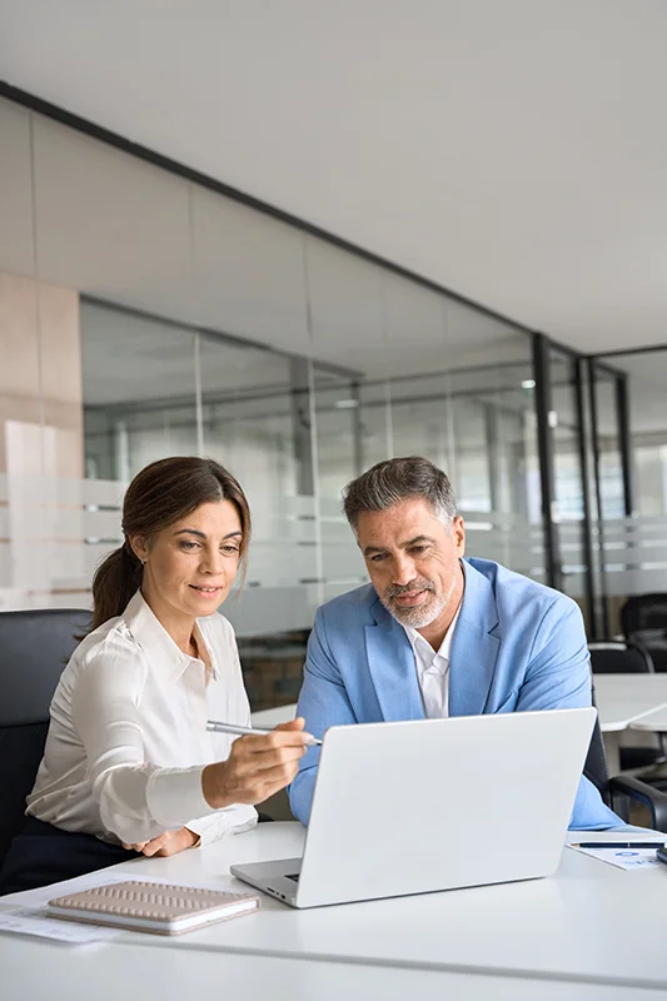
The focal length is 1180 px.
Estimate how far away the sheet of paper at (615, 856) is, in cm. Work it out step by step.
Opposite edges: (573, 849), (657, 852)
Physical size ≈ 12.5 cm
Apparent size = √((657 - 573)² + (852 - 849)²) = 84 px
Distance from the camera = focal length · physical size / apparent size = 1180 · 12.5 / 84 = 175.6 cm
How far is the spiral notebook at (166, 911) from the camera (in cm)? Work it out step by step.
Opposite edges: (47, 914), (259, 899)
Physical size ≈ 26.8 cm
Apparent size = √((259 - 47)² + (914 - 899)²) = 213 px
Distance from the camera = focal length · physical size / apparent size = 1180 · 26.8 / 213 = 148.5 cm
